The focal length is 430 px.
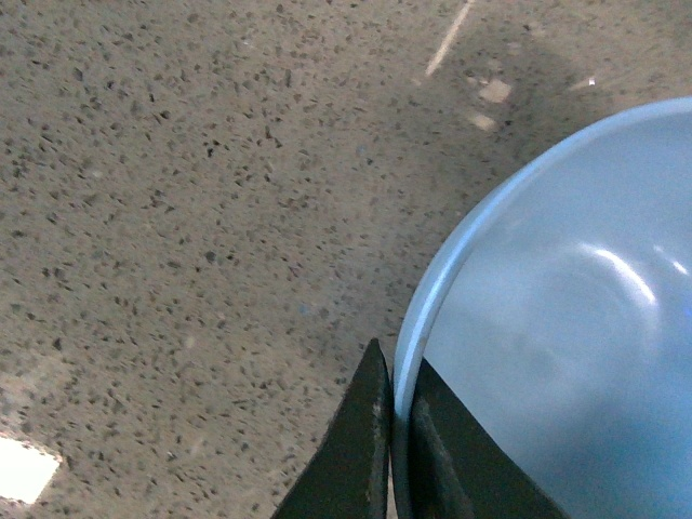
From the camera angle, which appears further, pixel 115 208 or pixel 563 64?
pixel 563 64

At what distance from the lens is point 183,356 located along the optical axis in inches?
4.83

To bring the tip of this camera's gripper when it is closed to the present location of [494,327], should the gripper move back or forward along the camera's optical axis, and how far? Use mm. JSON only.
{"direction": "forward", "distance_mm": 25}

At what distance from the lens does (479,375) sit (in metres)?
0.13

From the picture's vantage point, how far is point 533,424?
0.13 meters

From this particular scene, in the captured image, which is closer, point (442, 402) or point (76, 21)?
point (442, 402)

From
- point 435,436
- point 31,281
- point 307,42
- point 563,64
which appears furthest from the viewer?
point 563,64

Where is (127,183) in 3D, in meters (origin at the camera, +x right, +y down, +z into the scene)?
(-0.063, -0.024, 0.123)

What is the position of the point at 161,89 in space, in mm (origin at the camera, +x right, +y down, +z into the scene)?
(-55, -52, 127)

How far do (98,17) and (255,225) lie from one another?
75mm

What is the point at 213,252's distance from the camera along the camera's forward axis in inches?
4.99

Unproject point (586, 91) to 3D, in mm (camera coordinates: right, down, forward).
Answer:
(93, -67, 164)

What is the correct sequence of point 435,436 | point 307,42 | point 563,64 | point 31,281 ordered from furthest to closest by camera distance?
point 563,64, point 307,42, point 31,281, point 435,436

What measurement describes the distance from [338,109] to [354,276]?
0.05 meters

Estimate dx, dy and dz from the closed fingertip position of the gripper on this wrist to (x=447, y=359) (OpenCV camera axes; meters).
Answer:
(0.019, 0.005, 0.018)

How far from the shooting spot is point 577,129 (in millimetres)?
162

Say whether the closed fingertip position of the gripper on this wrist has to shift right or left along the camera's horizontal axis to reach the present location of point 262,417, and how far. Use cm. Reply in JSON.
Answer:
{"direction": "left", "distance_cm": 3.3}

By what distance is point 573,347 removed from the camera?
5.26 inches

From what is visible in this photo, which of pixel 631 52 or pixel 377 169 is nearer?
pixel 377 169

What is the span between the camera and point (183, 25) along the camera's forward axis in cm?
13.0

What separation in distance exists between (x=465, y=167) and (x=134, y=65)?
0.357 ft

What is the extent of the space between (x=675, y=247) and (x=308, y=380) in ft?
0.38

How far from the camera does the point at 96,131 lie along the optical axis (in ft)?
0.40

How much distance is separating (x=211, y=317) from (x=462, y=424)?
80 millimetres

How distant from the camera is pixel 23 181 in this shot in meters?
0.12

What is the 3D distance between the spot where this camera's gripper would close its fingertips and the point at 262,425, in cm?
4.9

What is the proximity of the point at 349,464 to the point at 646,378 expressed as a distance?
118 mm
